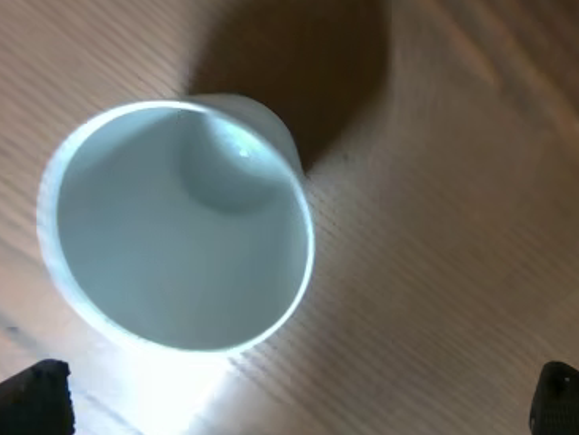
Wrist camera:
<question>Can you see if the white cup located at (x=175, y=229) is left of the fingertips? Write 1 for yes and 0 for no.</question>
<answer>1</answer>
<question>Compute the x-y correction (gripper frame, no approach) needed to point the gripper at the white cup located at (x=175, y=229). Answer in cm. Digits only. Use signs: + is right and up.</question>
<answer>(-4.6, -2.5)</answer>
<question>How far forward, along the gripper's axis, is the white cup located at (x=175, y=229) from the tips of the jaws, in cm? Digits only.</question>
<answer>11.0</answer>
